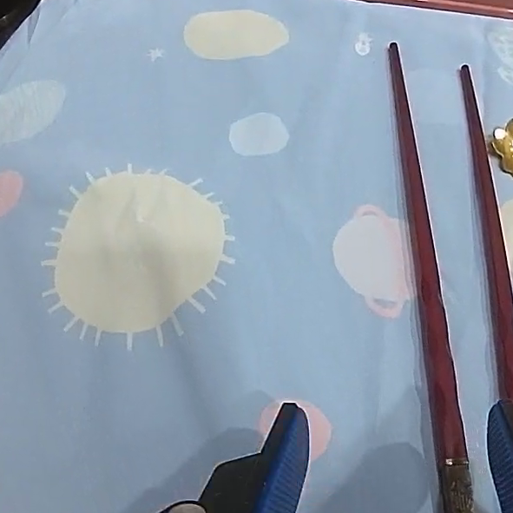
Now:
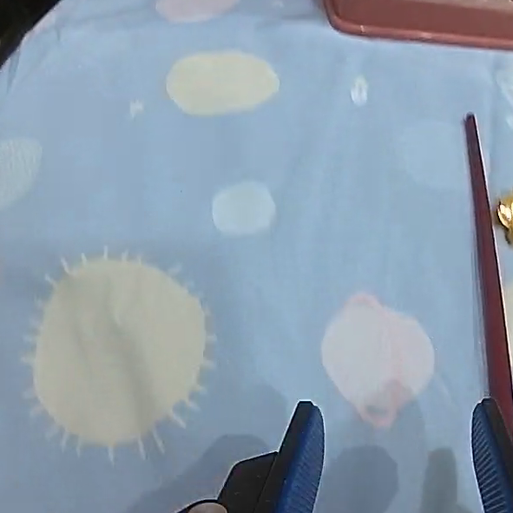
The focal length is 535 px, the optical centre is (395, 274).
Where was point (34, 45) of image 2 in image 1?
[52, 6]
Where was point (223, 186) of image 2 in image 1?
[239, 116]
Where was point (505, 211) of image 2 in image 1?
[498, 141]
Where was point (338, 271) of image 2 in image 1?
[347, 186]
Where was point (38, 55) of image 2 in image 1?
[57, 14]
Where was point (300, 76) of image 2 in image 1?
[308, 31]
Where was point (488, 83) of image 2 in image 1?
[480, 42]
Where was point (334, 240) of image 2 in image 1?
[343, 162]
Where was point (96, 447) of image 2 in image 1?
[114, 337]
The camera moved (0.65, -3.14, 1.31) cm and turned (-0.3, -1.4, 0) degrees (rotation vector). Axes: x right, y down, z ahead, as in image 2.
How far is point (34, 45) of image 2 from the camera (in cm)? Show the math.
Match in image 1: (52, 6)
Lens distortion: too large to triangulate
Depth ≈ 23.0 cm
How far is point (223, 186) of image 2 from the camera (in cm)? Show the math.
Match in image 1: (239, 116)
Lens distortion: too large to triangulate
Depth ≈ 19.0 cm
